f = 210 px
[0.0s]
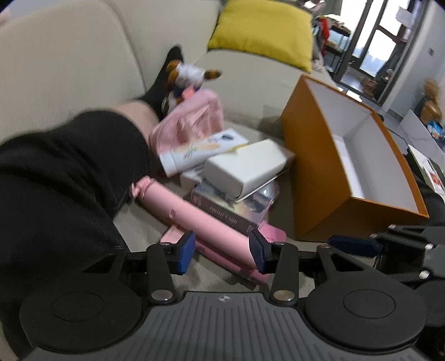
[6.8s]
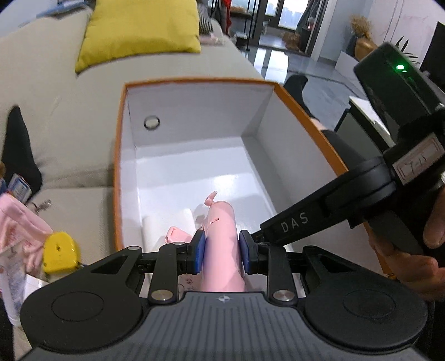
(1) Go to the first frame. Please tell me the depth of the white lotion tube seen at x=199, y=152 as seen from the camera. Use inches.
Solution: 10.1 inches
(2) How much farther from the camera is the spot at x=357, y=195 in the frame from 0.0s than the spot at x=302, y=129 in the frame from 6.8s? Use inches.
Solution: 4.5 inches
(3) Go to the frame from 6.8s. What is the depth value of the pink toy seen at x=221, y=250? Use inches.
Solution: 4.9 inches
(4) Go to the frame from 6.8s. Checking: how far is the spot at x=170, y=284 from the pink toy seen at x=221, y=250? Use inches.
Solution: 2.2 inches
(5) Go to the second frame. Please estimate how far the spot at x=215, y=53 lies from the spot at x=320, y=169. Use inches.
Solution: 24.5 inches
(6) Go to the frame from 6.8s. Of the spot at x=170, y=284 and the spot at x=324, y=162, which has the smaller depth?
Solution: the spot at x=170, y=284
